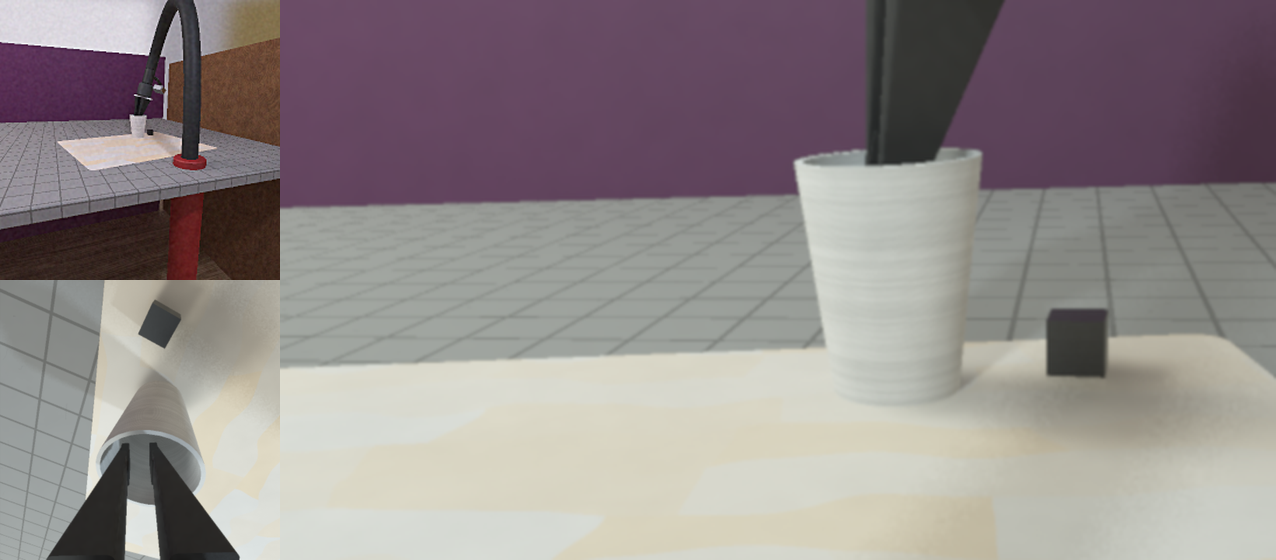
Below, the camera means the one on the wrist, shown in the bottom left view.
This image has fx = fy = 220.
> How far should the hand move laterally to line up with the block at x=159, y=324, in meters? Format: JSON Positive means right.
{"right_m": 0.015}
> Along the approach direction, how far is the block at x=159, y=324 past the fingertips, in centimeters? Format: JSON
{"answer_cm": 3.7}
